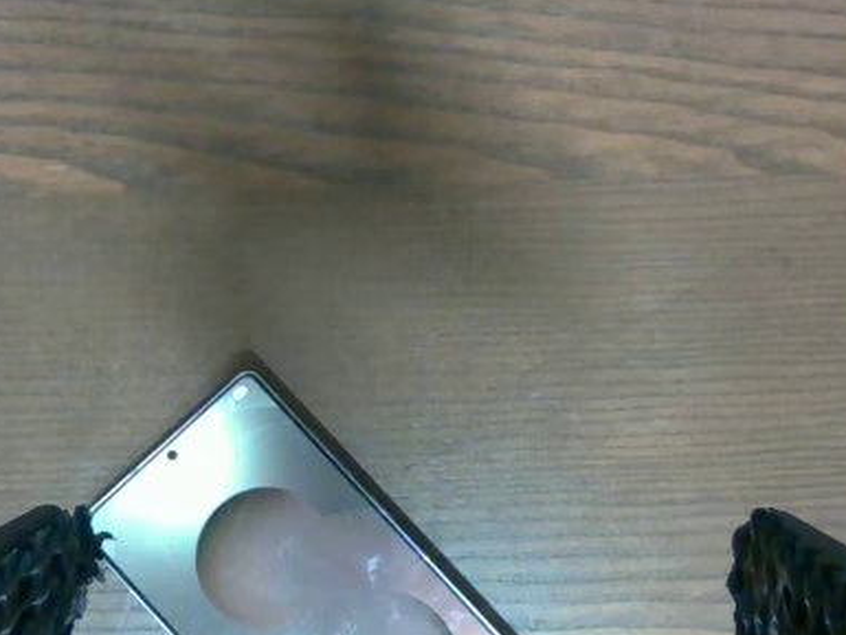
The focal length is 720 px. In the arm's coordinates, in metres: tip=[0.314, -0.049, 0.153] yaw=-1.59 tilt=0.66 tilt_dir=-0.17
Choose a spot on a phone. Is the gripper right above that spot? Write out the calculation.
Phone: pixel (308, 596)
Where the gripper would land: (356, 485)
Offset right in the picture ≈ -0.015 m
Offset up in the picture ≈ -0.037 m
Picture right, in the arm's axes = (cos(yaw), sin(yaw)) = (cos(-1.59), sin(-1.59)) = (-0.019, -1.000)
Picture up, in the arm's axes = (-sin(yaw), cos(yaw)) = (1.000, -0.019)
Move = offset right · picture right + offset up · picture up = -0.015 · (-0.019, -1.000) + (-0.037) · (1.000, -0.019) = (-0.037, 0.016) m
Target = tip + move = (0.314, -0.049) + (-0.037, 0.016) = (0.277, -0.033) m
Distance to move = √((-0.037)² + 0.016²) = 0.040 m
Lined up (within 0.02 m)? 0.040 ≥ 0.02, so no
